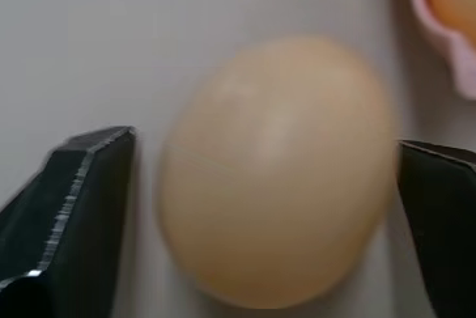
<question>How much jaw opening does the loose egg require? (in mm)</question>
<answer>37mm</answer>
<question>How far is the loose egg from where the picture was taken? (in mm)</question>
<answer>75mm</answer>
